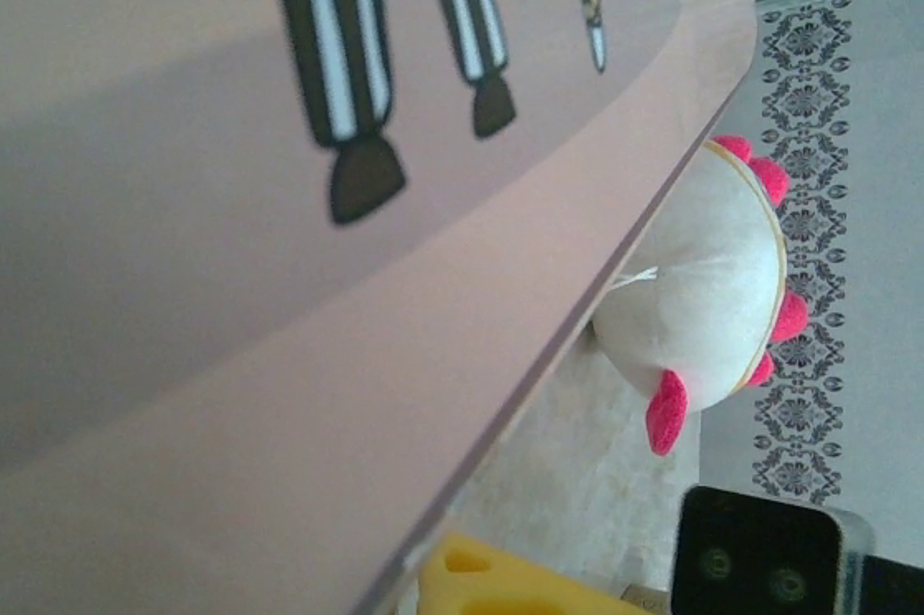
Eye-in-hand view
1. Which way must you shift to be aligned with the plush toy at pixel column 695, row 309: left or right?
right
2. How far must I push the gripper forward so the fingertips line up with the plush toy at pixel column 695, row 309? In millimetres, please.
166 millimetres
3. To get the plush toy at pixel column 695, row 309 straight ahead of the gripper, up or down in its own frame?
down
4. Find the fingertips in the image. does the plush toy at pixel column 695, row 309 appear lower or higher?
higher
